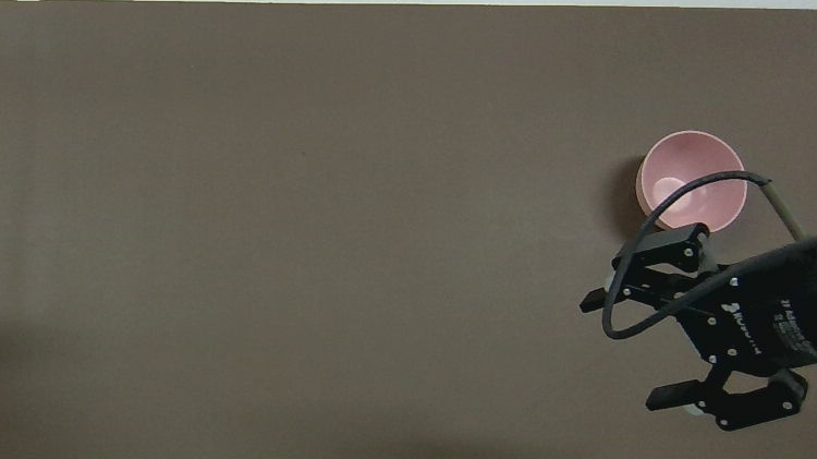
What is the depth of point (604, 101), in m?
0.919
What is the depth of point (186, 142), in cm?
90.5
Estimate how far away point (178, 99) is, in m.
0.916
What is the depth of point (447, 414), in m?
0.863
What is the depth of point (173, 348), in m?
0.872
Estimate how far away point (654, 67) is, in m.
0.927
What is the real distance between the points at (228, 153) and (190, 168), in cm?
4.9
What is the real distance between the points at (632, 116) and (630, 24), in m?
0.118
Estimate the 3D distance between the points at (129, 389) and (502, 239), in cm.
47.5
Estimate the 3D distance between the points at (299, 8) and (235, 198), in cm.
25.6
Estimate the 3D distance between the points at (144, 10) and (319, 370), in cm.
49.6
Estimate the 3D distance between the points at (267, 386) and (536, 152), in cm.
43.0
